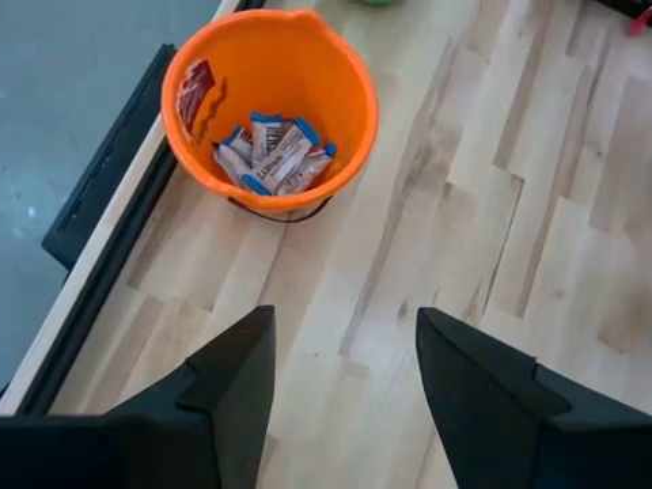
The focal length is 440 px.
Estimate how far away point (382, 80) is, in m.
0.511
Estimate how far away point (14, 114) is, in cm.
128.7
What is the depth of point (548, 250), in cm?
49.5
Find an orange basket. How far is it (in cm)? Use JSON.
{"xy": [266, 61], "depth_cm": 39.9}
